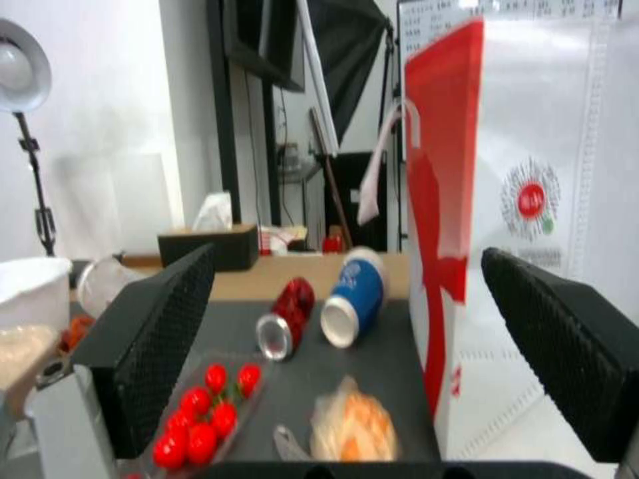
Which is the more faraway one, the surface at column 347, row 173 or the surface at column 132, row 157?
the surface at column 347, row 173
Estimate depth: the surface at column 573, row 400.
80 millimetres
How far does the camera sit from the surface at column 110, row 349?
70 millimetres
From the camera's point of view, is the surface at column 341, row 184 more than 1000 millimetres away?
yes
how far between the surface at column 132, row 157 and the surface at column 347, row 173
2107 millimetres
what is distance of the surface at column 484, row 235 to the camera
247 millimetres
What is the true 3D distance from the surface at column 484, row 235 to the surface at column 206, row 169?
922 millimetres
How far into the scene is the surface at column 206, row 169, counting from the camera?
1012 millimetres
